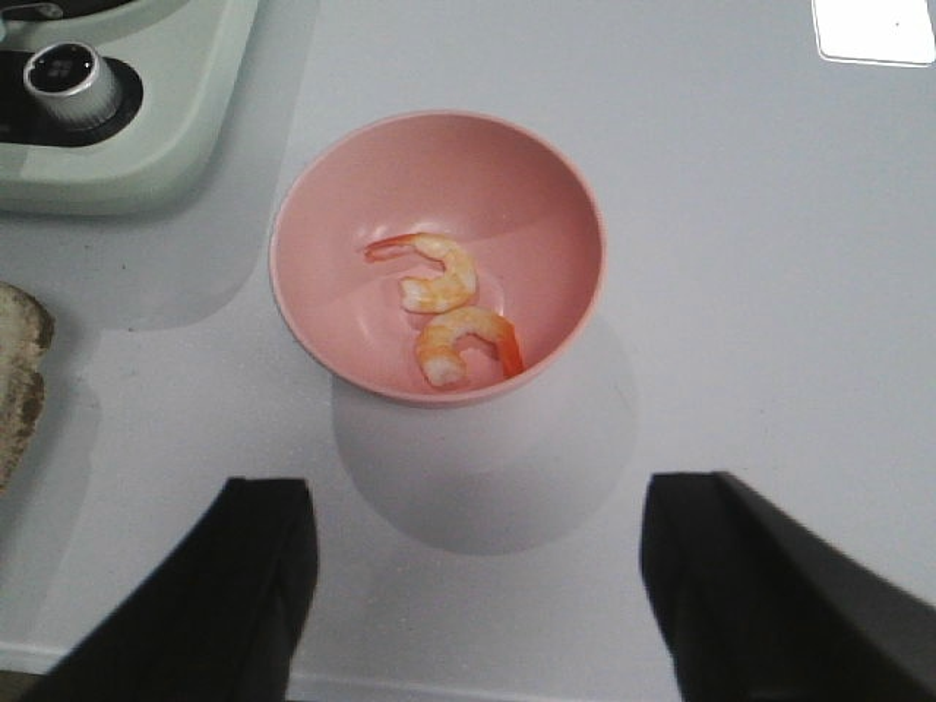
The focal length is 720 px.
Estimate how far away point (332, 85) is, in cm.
40.0
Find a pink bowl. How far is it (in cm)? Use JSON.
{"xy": [465, 176], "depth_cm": 33.1}
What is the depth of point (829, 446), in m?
0.31
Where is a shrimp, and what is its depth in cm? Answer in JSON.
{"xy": [440, 293], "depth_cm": 33.1}
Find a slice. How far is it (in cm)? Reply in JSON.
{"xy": [27, 325], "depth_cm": 29.6}
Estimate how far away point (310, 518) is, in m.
0.11
